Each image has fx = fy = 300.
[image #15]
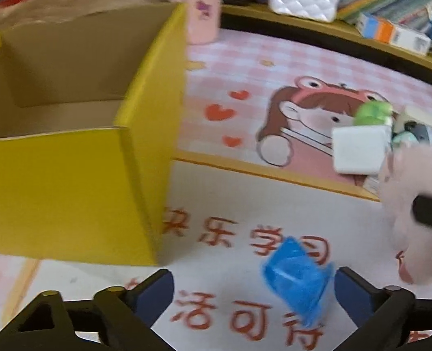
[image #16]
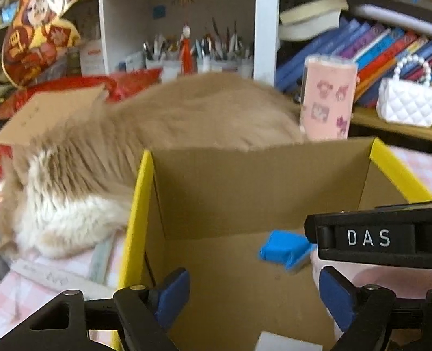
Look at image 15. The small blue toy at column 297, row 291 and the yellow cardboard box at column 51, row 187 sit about 153 millimeters from each other.
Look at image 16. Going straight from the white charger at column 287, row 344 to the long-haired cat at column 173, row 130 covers 289 millimeters.
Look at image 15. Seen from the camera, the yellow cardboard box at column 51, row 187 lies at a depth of 141 millimeters.
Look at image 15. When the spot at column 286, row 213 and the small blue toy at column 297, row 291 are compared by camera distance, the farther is the spot at column 286, row 213.
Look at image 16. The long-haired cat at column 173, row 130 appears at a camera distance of 396 millimeters.
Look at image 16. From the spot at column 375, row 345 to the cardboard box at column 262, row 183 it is 249 millimeters.
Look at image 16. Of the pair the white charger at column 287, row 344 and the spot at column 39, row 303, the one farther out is the spot at column 39, row 303.
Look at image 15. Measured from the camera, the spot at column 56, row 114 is 327 millimeters away.
